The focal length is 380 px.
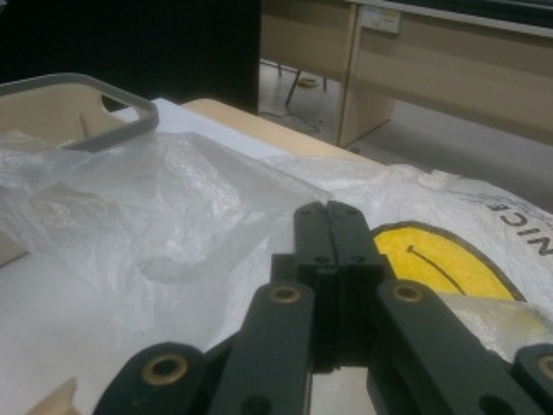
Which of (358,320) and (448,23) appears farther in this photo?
(448,23)

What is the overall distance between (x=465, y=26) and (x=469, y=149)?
87.0 cm

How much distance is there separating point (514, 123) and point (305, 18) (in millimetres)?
1034

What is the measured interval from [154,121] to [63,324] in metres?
0.206

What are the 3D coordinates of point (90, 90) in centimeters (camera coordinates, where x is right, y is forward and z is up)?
(-23.3, 48.0, 14.7)

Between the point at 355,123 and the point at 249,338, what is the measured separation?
204.3 cm

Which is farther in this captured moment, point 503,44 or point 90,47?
point 503,44

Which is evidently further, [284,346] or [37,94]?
[37,94]

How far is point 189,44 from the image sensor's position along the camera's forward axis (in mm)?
1248

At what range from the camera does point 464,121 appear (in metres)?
2.368

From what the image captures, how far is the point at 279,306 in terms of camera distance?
2.61 inches

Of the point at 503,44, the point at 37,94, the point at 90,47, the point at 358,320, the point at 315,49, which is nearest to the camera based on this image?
the point at 358,320

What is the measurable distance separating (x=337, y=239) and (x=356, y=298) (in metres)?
0.016

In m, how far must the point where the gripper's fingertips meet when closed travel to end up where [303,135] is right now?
0.513

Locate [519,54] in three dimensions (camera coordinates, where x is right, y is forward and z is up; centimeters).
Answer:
(88.2, 132.0, 55.6)

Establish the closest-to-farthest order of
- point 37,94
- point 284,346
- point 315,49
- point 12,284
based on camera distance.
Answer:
point 284,346 → point 12,284 → point 37,94 → point 315,49

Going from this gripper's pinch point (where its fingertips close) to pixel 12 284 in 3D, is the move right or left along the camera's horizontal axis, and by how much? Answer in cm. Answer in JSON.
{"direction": "left", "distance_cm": 23.4}

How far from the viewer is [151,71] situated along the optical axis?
1.179 meters

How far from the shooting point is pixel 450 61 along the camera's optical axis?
147.5 centimetres

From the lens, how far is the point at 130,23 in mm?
1065

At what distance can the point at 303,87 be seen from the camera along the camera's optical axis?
2.667 m

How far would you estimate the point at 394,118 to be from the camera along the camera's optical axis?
235.2cm

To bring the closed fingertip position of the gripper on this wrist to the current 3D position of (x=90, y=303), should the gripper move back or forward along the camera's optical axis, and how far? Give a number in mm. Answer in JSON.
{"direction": "forward", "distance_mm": 195}

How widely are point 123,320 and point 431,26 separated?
1.582 metres

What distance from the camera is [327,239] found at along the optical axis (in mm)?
92

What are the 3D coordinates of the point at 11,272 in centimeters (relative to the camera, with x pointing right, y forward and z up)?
(-22.9, 33.2, -5.6)

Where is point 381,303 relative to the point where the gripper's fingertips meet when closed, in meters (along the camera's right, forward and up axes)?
(0.006, -0.043, -0.011)
